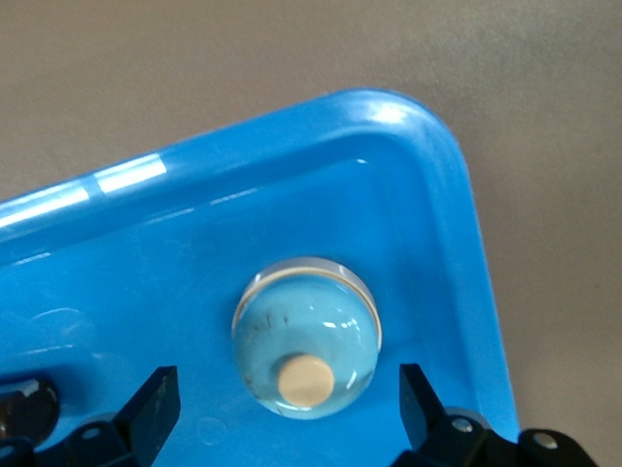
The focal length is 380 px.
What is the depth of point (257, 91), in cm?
15.2
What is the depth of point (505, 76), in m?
0.15
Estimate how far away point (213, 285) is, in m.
0.17
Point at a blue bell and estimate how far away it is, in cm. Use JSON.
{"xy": [306, 335], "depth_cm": 13.5}
